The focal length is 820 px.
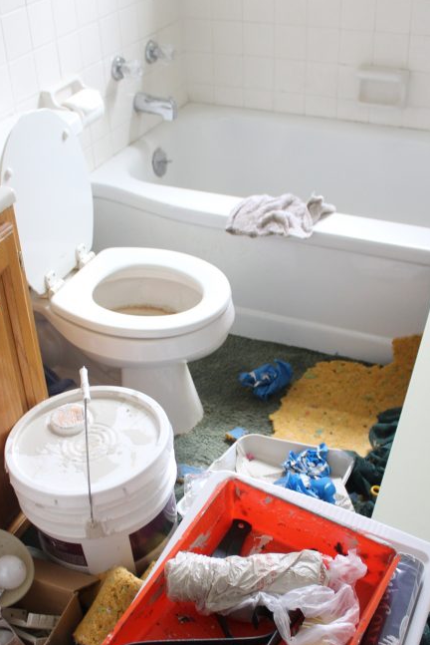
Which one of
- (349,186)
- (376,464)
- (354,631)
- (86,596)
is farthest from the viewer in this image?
(349,186)

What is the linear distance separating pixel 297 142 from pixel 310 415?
119 cm

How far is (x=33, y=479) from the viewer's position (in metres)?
1.53

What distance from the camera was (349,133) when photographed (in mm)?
2957

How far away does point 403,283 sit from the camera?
2355 mm

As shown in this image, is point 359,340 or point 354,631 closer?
point 354,631

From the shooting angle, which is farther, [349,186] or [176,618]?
[349,186]

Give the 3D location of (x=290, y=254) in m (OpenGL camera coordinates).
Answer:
(0.22, 0.20, -2.45)

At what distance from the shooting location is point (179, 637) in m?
1.23

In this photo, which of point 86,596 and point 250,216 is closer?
point 86,596

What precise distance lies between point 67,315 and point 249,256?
68 centimetres

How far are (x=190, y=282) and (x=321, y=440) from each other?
0.55 meters

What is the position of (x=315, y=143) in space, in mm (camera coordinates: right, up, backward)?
(358, 640, -3022)

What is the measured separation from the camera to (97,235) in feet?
8.89

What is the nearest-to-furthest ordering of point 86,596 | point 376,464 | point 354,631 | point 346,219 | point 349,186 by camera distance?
1. point 354,631
2. point 86,596
3. point 376,464
4. point 346,219
5. point 349,186

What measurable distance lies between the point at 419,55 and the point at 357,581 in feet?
6.64

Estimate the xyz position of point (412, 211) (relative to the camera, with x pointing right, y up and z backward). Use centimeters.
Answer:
(69, 39, -295)

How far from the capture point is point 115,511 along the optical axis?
5.04 ft

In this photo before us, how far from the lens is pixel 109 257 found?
2.26m

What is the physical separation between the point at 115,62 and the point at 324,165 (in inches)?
33.1

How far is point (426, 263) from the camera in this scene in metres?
2.29

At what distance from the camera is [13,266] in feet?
5.27

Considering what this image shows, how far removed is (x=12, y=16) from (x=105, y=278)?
711mm
